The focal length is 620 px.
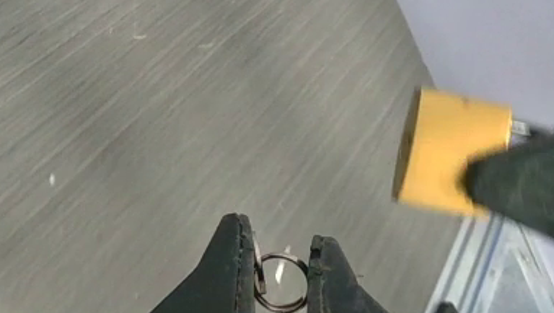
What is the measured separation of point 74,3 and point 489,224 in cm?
49.5

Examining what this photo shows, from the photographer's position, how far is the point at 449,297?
56.5 centimetres

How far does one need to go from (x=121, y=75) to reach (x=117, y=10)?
0.117 ft

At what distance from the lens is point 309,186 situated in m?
0.440

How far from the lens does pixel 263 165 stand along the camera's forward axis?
408mm

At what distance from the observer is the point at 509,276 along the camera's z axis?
2.218 feet

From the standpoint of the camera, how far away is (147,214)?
1.099ft

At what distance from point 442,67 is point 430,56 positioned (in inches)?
0.75

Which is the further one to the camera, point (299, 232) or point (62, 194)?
point (299, 232)

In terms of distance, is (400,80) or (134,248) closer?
(134,248)

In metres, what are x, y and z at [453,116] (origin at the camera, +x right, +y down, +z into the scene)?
(0.054, -0.012, 0.187)

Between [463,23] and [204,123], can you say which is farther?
[463,23]

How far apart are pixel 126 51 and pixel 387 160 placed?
0.260 m

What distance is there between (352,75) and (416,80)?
107 millimetres

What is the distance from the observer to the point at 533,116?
63.1 centimetres

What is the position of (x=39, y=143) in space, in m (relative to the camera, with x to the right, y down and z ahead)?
(-0.110, -0.006, 0.295)

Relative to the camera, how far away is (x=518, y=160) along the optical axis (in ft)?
0.601

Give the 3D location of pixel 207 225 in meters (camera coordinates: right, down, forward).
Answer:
(-0.040, 0.040, 0.364)

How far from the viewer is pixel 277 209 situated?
41.1 centimetres

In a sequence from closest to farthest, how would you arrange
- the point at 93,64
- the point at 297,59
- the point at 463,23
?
the point at 93,64 < the point at 297,59 < the point at 463,23

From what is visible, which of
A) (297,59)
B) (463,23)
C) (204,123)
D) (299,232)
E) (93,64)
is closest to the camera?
(93,64)

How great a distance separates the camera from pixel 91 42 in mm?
325

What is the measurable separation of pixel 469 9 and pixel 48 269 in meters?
0.462
